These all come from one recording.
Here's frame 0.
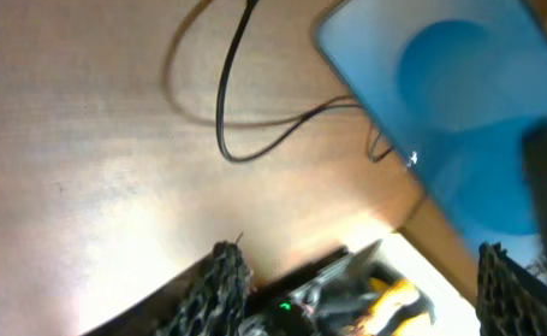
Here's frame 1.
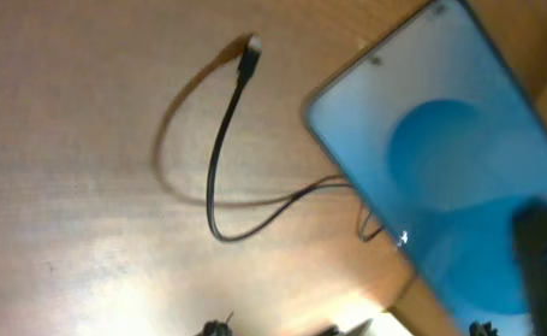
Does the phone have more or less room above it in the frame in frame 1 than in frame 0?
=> more
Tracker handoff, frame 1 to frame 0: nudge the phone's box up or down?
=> up
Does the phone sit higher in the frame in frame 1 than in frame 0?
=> no
